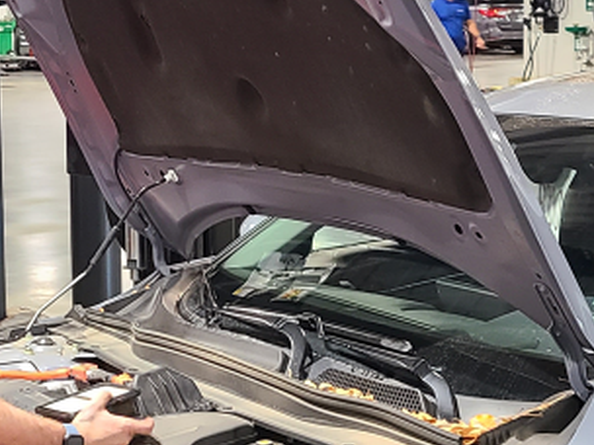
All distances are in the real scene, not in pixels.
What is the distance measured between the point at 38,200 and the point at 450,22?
11.7 feet

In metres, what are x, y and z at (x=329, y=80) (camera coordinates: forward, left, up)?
(2.39, -0.05, 0.21)

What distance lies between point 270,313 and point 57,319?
0.60 meters

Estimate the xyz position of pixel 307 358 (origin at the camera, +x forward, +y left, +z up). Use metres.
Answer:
(2.67, -0.02, -0.22)

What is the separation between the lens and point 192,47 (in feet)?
8.65

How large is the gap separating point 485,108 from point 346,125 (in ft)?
1.58

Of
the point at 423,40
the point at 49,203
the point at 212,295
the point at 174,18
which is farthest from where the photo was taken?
the point at 49,203

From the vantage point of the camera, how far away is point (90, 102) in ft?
9.99

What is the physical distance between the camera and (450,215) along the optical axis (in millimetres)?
2340

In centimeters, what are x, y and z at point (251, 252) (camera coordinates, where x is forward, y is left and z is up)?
(331, 9, -6)

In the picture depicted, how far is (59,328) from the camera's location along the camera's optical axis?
126 inches

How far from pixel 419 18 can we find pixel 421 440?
63 cm

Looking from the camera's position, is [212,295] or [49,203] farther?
[49,203]

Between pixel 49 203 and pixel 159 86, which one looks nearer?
pixel 159 86

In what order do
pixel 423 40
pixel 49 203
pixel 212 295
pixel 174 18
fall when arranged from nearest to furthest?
pixel 423 40 → pixel 174 18 → pixel 212 295 → pixel 49 203

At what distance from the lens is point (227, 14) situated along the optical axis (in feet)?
8.05

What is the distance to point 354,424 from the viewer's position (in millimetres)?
2375

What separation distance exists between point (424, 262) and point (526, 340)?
1.47 feet

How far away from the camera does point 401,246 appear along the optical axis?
3112mm

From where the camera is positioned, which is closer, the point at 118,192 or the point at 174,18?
the point at 174,18

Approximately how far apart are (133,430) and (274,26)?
61 cm

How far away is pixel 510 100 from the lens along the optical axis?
10.6ft

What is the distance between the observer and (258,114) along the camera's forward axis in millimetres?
2653
